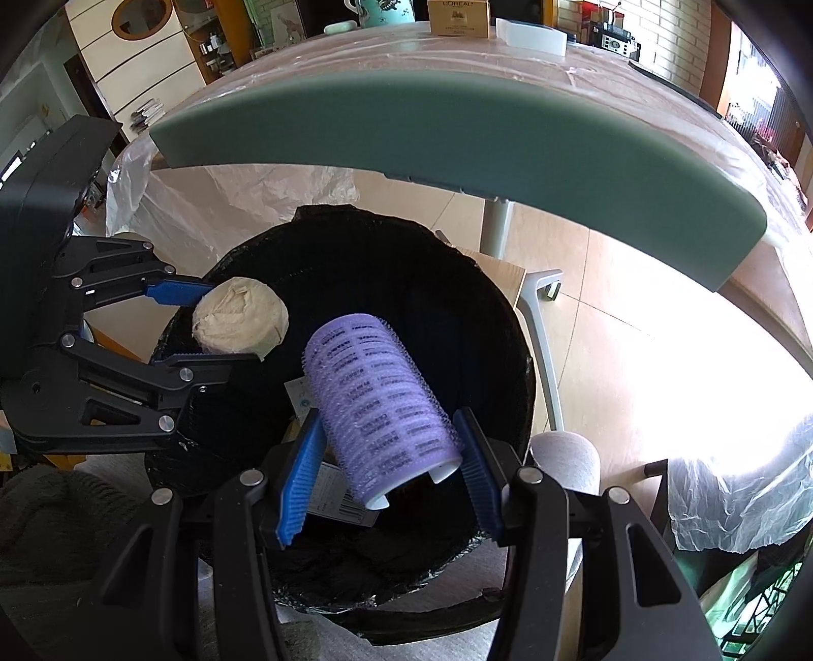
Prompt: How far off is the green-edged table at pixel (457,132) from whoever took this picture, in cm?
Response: 7.4

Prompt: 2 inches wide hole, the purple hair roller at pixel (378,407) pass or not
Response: yes

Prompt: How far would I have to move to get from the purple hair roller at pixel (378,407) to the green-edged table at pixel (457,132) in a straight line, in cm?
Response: 8.9

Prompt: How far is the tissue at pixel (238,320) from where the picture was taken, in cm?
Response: 15.4

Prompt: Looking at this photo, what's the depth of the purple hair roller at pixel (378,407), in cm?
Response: 10.1

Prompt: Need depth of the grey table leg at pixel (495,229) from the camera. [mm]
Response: 607

